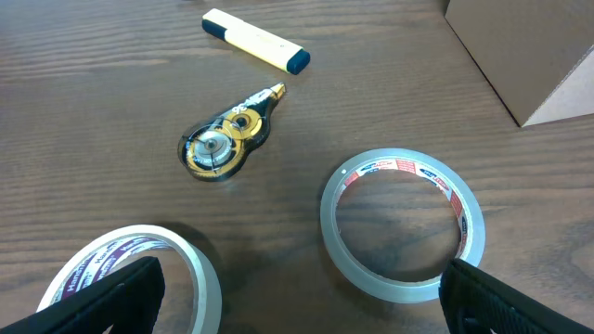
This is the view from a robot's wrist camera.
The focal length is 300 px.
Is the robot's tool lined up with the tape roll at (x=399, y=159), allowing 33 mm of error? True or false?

false

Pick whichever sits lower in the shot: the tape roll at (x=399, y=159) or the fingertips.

In the shot, the fingertips appear lower than the tape roll at (x=399, y=159).

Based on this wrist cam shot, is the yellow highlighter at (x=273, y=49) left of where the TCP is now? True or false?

true

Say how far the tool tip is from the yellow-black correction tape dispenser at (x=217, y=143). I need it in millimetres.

Something like 142 mm.

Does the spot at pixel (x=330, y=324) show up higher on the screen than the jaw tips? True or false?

False.

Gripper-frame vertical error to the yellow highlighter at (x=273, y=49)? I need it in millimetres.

I'd say 49 mm up.

